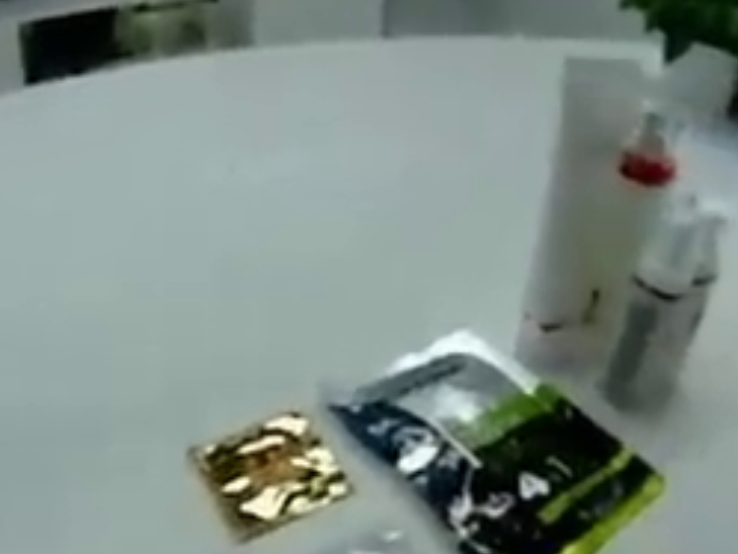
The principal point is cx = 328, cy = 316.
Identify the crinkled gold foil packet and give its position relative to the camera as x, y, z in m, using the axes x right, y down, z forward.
(-0.048, 0.073, 0.299)
